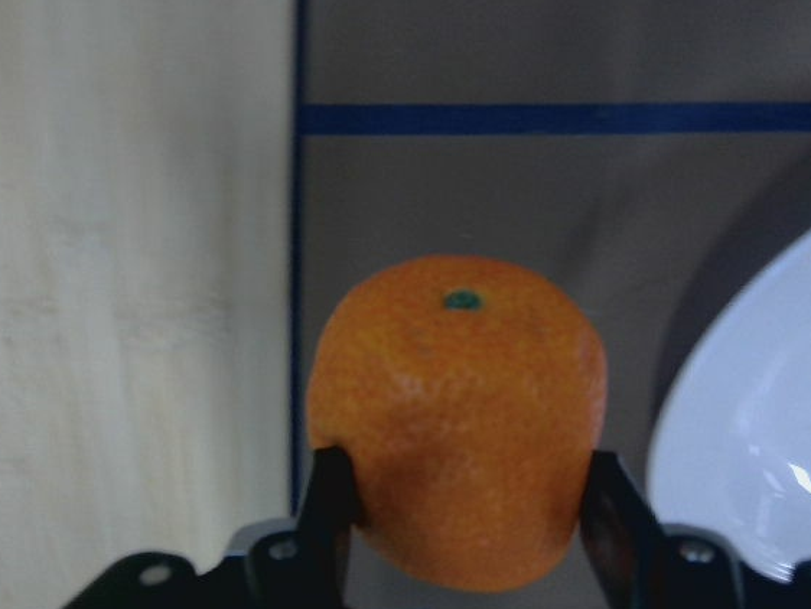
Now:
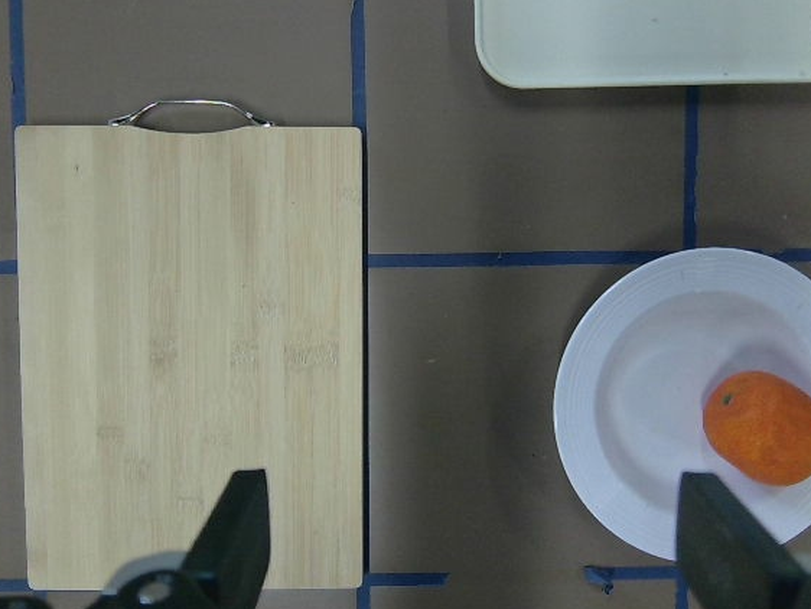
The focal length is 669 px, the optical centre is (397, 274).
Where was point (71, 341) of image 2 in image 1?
out of view
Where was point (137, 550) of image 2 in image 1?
out of view
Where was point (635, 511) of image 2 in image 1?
hidden
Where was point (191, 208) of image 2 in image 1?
out of view
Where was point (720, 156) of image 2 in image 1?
out of view
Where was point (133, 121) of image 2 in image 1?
out of view
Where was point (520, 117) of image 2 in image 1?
out of view
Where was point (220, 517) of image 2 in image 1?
on the gripper
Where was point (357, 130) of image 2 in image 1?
out of view
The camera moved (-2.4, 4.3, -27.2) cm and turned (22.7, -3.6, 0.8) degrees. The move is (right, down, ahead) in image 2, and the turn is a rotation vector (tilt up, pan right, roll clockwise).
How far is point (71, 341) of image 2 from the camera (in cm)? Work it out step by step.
Match in image 1: out of view, so can't triangulate
Estimated depth ~ 47.7 cm
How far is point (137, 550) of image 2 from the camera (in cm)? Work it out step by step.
Match in image 1: out of view, so can't triangulate
Estimated depth ~ 48.8 cm
